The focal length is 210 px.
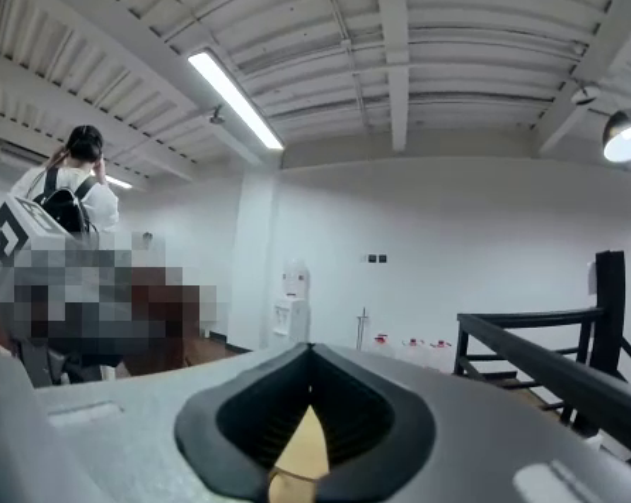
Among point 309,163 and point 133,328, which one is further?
point 309,163

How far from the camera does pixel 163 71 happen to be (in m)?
1.146

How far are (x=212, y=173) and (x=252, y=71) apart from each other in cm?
207.1

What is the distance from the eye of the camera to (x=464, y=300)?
1.966m

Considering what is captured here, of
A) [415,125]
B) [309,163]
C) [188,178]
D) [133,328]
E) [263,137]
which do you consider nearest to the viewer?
[133,328]

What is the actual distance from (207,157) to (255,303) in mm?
2516

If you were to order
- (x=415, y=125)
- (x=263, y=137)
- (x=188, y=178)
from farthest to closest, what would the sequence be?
(x=188, y=178), (x=415, y=125), (x=263, y=137)

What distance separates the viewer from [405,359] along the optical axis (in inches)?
77.23

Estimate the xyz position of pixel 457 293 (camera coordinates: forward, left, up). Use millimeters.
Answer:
(2002, -1482, -447)

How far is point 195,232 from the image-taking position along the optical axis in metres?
3.174

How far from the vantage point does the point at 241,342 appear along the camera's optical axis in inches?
98.31

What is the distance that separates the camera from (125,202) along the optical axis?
4021mm

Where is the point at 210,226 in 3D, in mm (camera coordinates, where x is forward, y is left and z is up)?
(3098, 1637, 376)

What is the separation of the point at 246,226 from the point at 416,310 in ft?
7.344

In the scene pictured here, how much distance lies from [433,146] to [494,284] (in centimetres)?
168.5

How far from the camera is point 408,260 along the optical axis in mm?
2224

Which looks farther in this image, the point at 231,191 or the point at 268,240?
the point at 231,191

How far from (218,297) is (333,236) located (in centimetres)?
186.5

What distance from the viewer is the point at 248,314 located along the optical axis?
8.235 ft

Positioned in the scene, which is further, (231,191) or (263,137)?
(231,191)

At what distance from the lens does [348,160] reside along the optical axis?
248.5 cm

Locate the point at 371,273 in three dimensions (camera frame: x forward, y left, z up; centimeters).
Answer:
(234.0, -62.1, -24.6)

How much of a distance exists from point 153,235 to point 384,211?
4.039 m
